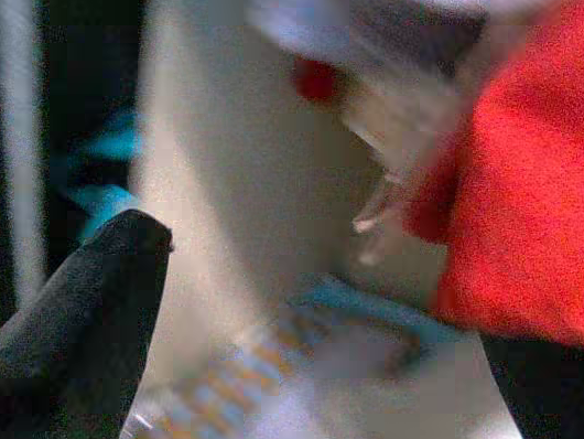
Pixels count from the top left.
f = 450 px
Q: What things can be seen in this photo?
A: Bright red fabric, dark gripper fingers, a pale surface, blue shapes, and a blurry orange-and-white patterned area.
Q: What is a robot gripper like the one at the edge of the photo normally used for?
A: Grasping and holding objects.
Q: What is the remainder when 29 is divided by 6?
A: The remainder is 5.
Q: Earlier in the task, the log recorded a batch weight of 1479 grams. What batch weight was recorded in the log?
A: The recorded batch weight was 1479 grams.
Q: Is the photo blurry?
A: Yes, it is blurry.
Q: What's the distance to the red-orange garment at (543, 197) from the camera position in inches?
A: About 2.5 in
